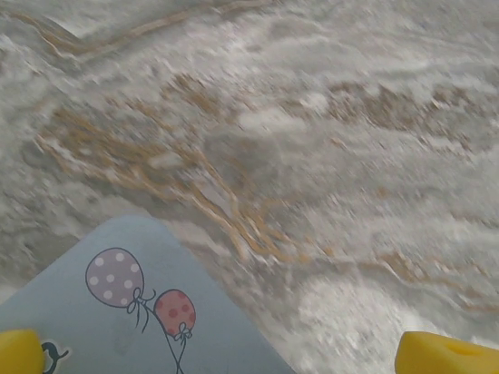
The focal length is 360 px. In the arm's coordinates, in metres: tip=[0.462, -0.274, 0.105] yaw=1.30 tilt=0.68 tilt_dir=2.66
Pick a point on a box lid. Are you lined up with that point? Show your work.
Box lid: pixel (145, 362)
Spot straight below the gripper: (216, 350)
Gap right in the picture ≈ -0.019 m
Gap up in the picture ≈ -0.003 m
Picture right, in the arm's axes = (cos(yaw), sin(yaw)) = (cos(1.30), sin(1.30)) = (0.267, 0.964)
Picture up, in the arm's axes = (-sin(yaw), cos(yaw)) = (-0.964, 0.267)
Move = gap right × picture right + gap up × picture up = -0.019 × (0.267, 0.964) + (-0.003) × (-0.964, 0.267) = (-0.002, -0.019) m
Goal = tip + move = (0.462, -0.274) + (-0.002, -0.019) = (0.460, -0.293) m
Length of the move = √((-0.002)² + (-0.019)²) = 0.019 m
Lined up (within 0.02 m)? 0.019 < 0.02, so yes
